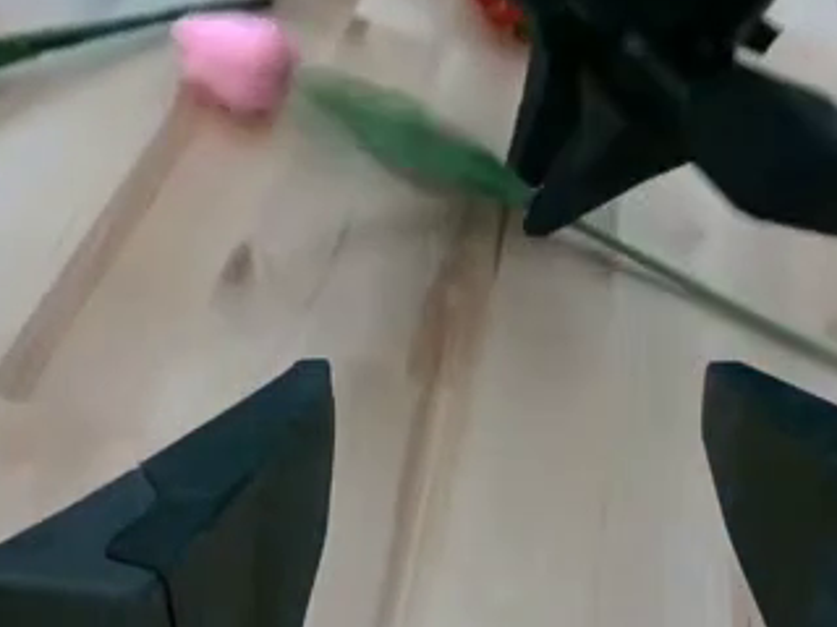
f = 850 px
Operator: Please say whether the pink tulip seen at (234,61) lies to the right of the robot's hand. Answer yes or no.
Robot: No
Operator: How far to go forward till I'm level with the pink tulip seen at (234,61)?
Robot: I'd say 208 mm.
